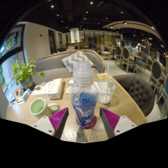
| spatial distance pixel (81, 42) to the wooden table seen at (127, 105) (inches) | 216.9 |
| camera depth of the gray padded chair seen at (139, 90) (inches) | 21.2 |
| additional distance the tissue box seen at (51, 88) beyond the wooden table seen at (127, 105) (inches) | 3.1 |
